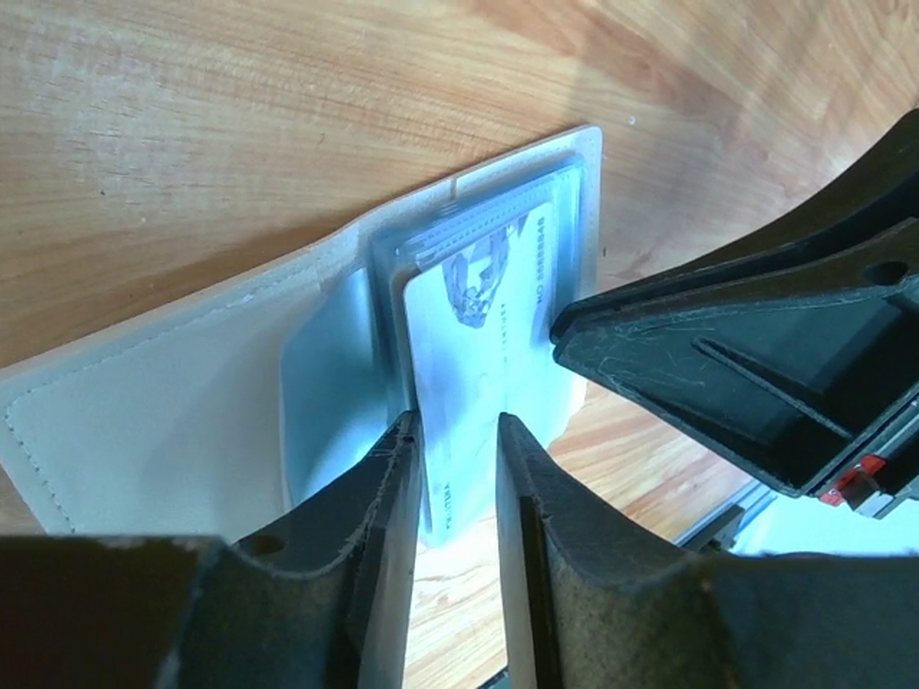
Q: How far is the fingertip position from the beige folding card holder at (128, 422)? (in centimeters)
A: 7.1
